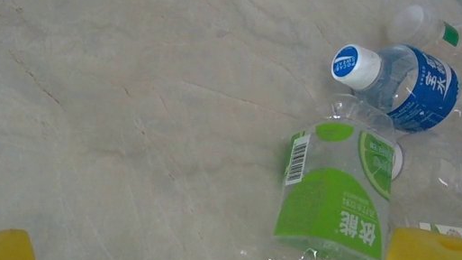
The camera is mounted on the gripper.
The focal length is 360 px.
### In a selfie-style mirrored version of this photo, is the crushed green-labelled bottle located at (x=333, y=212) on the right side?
no

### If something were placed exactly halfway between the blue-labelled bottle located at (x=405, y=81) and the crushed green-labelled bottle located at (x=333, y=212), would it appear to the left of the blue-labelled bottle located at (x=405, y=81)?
yes

